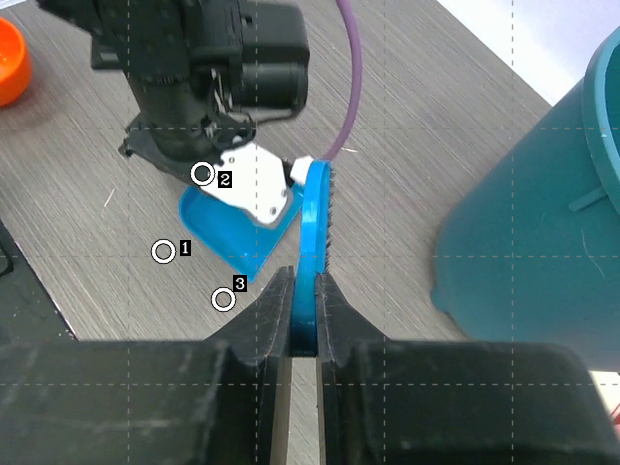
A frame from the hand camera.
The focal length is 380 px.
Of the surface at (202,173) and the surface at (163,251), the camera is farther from the surface at (163,251).
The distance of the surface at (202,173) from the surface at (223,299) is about 14 centimetres.
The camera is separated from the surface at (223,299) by 40 centimetres.
